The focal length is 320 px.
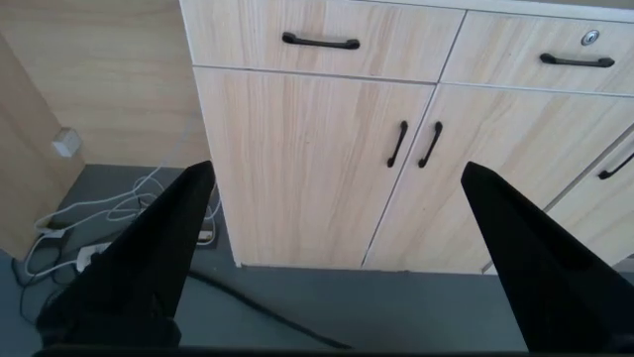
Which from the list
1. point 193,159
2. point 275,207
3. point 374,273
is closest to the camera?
point 275,207

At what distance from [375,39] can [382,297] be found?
2.803 feet

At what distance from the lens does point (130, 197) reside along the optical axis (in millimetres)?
1267

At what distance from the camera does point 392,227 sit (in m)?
0.916

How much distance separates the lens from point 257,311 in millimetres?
1049

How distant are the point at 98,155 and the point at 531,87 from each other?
57.97 inches

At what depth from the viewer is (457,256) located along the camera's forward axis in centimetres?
104.8

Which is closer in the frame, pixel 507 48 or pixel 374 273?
pixel 507 48

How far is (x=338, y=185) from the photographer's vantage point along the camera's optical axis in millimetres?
777

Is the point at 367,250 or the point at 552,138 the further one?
the point at 367,250

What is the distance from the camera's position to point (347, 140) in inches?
26.29

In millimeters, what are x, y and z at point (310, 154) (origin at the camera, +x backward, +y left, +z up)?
(-697, 14, 63)

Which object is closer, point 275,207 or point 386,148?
point 386,148

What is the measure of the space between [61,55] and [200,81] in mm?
770

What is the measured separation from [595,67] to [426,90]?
0.918 feet

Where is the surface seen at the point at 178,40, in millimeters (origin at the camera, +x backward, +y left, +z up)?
(-971, 411, 427)

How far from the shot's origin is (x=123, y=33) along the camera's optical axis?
95.9cm

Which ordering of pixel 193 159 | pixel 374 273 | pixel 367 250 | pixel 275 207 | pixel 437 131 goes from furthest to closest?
1. pixel 193 159
2. pixel 374 273
3. pixel 367 250
4. pixel 275 207
5. pixel 437 131

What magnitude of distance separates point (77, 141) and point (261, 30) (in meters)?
1.123

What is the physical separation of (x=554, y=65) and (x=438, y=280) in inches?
31.47

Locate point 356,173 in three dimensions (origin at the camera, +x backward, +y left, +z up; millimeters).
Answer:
(-743, -88, 24)

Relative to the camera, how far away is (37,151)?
1.119 metres

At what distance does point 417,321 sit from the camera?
105.8 centimetres
